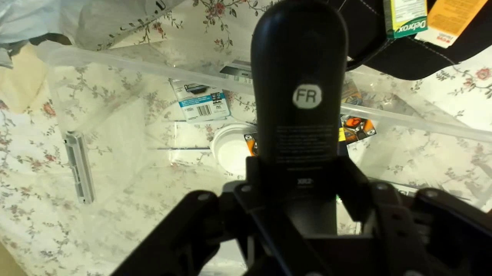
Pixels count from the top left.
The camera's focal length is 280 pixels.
If the gripper drifted off the barcode at (204,109) and ended up over the white sticker at (306,97), which way did it drift, right or left? right
Under the rule 'ignore the barcode at (204,109) unless it is the nearer of it and the white sticker at (306,97) to the lens', is the barcode at (204,109) ignored? yes
Sweeping a vertical line from the image's left edge toward its right, would it reach the barcode at (204,109) before the white sticker at (306,97)? yes
A robot reported the white sticker at (306,97) as the more distant object compared with the barcode at (204,109). Was that report accurate? no
